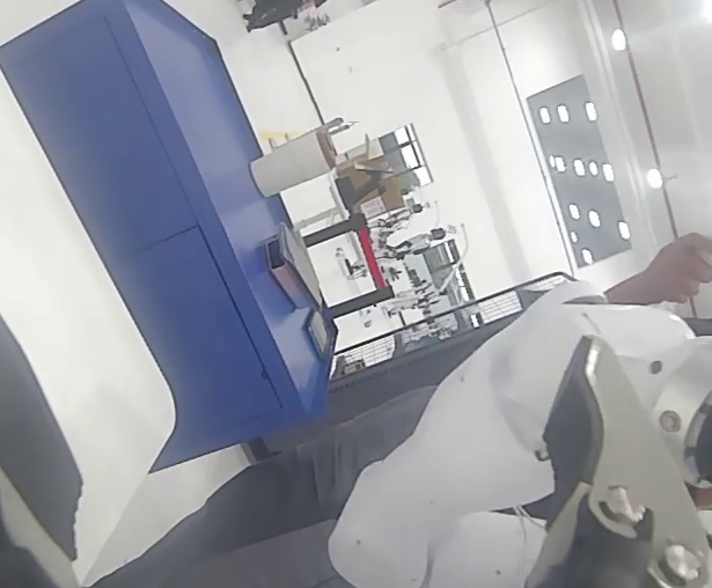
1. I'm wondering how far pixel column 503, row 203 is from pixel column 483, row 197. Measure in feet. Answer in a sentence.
A straight line from pixel column 483, row 197 to pixel column 503, row 203 would be 0.8ft long.
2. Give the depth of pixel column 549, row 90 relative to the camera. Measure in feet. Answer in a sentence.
Pixel column 549, row 90 is at a depth of 22.1ft.
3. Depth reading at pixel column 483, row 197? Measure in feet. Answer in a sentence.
In camera coordinates, pixel column 483, row 197 has a depth of 22.9ft.
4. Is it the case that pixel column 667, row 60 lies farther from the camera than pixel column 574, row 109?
no
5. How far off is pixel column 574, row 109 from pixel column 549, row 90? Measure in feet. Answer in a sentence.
The Euclidean distance from pixel column 549, row 90 to pixel column 574, row 109 measures 1.2ft.
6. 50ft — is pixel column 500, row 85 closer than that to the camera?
yes
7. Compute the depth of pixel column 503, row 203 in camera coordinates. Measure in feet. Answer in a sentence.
From the viewpoint of this photo, pixel column 503, row 203 is 22.9ft away.
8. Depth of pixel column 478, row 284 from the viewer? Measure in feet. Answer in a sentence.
The camera depth at pixel column 478, row 284 is 23.1ft.
